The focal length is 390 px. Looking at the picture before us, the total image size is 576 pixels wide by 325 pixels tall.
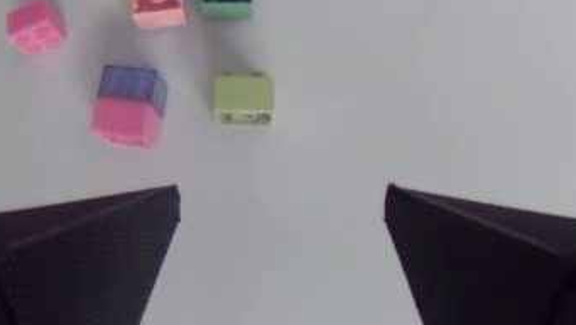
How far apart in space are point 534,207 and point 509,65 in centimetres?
10.7

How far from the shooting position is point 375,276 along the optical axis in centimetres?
21.8

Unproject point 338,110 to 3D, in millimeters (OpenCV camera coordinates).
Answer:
(31, -31, 229)

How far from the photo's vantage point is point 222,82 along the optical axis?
0.192 meters

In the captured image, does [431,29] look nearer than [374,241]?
No

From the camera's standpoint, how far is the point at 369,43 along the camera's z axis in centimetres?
23.7

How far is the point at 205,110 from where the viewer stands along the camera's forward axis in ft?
0.725

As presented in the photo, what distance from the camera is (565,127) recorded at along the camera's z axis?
0.246m

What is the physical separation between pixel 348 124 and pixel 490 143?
10.2cm

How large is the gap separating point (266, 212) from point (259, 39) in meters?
0.105

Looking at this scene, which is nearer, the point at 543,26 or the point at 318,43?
the point at 318,43

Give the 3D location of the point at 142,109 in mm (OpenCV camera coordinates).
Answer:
(-75, -26, 187)

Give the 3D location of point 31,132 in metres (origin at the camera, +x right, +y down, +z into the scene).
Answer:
(-0.164, -0.012, 0.207)

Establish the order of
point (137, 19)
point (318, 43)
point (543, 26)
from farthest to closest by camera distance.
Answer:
1. point (543, 26)
2. point (318, 43)
3. point (137, 19)

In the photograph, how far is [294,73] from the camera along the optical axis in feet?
0.752

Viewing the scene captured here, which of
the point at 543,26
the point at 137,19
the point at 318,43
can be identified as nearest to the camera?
the point at 137,19

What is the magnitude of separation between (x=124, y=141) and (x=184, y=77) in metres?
0.055

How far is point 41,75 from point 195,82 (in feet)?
0.356

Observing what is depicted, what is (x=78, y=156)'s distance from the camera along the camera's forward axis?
0.687 feet

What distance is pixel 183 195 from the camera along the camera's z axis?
21.3 cm

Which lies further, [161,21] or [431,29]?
[431,29]

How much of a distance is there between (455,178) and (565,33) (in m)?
0.182

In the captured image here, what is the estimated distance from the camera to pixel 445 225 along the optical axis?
0.079m
